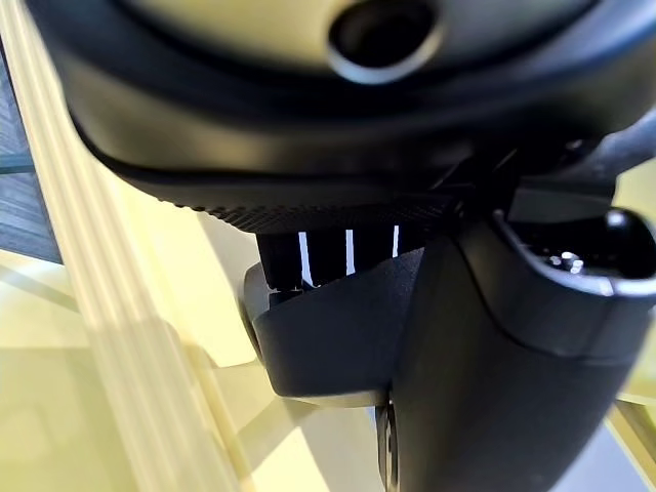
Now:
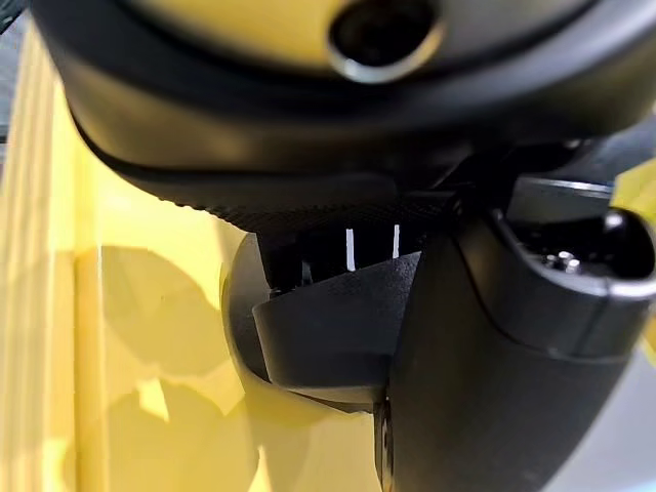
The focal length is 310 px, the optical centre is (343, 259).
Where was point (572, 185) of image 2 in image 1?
moved
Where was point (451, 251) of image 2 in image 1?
on the gripper
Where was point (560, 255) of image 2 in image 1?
on the gripper
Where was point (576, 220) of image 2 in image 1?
on the gripper
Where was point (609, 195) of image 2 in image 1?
on the gripper
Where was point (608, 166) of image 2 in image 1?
on the gripper
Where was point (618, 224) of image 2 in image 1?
on the gripper
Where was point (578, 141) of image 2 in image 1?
on the gripper
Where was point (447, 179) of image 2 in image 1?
on the gripper
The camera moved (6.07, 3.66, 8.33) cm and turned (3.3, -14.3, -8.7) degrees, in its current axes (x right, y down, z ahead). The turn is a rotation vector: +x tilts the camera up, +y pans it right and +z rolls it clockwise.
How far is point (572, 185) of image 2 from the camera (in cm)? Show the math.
Same point in image 1: it moved, so can't triangulate
Depth ~ 6.3 cm
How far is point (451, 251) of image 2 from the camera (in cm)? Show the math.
Same point in image 1: it moves with the camera, so can't triangulate
Depth ~ 7.3 cm
